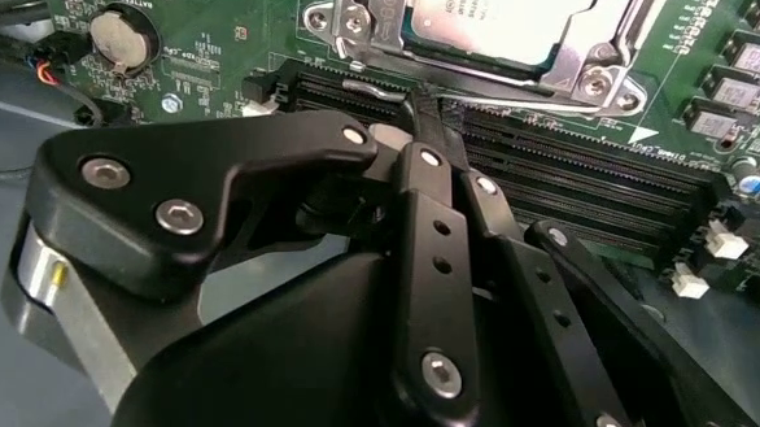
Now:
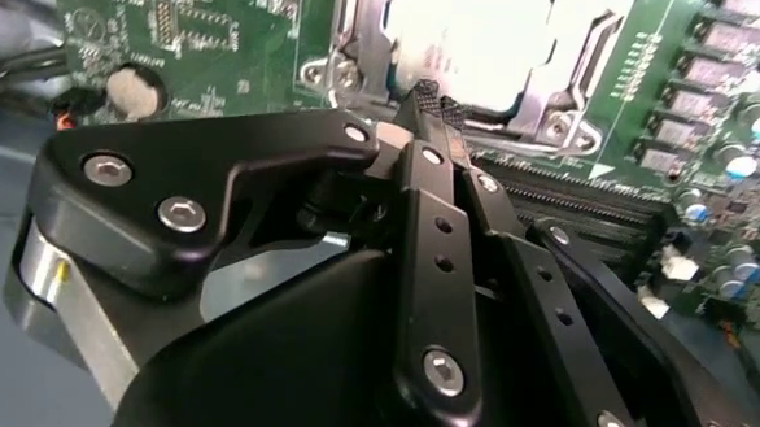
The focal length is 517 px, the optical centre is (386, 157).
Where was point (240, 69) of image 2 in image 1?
[237, 12]
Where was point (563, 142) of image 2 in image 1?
[603, 101]
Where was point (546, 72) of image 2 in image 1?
[588, 19]
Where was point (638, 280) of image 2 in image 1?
[677, 257]
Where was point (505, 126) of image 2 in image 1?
[536, 82]
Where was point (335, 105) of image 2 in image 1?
[342, 56]
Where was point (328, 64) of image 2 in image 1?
[335, 7]
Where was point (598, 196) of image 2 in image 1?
[638, 163]
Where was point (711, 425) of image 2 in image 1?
on the gripper
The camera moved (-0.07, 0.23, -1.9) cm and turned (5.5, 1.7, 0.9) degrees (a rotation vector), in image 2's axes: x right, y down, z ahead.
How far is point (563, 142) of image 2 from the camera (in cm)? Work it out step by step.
Match in image 1: (603, 101)
Lens distortion: small
Corrected for the turn = (603, 101) rotated by (-5.5, -1.7, -0.9) degrees = (583, 148)
Shift in x = 583 − 563 = 20 px
Pixels from centre = 583 − 386 = 197 px
Depth = (focal length × move right − pixels from centre × move ahead) ÷ shift = (517 × (-0.07) − 197 × (-1.9)) ÷ 20 = (-36.19 − (-374.3)) ÷ 20 = 338.11 ÷ 20 = 16.9 cm
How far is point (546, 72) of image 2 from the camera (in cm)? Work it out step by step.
Match in image 1: (588, 19)
Lens distortion: small
Corrected for the turn = (588, 19) rotated by (-5.5, -1.7, -0.9) degrees = (565, 69)
Shift in x = 565 − 546 = 19 px
Pixels from centre = 565 − 386 = 179 px
Depth = (focal length × move right − pixels from centre × move ahead) ÷ shift = (517 × (-0.07) − 179 × (-1.9)) ÷ 19 = (-36.19 − (-340.1)) ÷ 19 = 303.91 ÷ 19 = 16.0 cm
